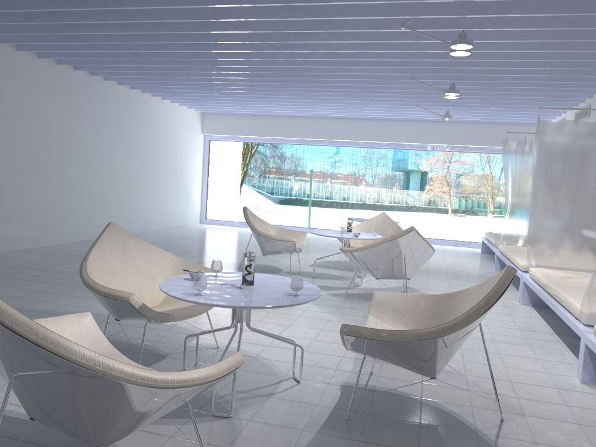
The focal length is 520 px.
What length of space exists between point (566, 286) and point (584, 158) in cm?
162

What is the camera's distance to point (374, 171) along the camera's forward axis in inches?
484

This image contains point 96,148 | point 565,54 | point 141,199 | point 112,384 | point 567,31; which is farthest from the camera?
point 141,199

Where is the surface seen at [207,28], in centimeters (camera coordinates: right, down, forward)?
(-86, -186, 491)

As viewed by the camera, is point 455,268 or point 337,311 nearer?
point 337,311

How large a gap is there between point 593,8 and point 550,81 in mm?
2458

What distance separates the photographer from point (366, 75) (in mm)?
6630

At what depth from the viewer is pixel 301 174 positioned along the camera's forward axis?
41.8 feet

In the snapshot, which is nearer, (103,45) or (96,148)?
(103,45)

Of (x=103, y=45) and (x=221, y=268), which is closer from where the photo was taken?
(x=221, y=268)

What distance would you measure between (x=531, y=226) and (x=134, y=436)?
14.4ft

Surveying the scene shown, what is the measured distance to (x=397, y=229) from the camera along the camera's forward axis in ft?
22.4

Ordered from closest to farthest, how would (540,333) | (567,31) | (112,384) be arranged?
(112,384) < (540,333) < (567,31)

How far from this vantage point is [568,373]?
323 cm

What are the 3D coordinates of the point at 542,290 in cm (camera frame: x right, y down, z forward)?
(210, 57, 442)

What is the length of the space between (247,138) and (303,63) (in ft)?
17.5

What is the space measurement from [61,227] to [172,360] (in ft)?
16.7

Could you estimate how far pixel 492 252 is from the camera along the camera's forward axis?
9.43 m

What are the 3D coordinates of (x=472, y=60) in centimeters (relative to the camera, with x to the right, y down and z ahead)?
(181, -169, 533)

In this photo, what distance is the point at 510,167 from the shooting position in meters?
7.26

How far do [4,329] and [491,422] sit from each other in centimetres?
214

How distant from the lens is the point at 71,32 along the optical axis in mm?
5286

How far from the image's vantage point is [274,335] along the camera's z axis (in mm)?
2791
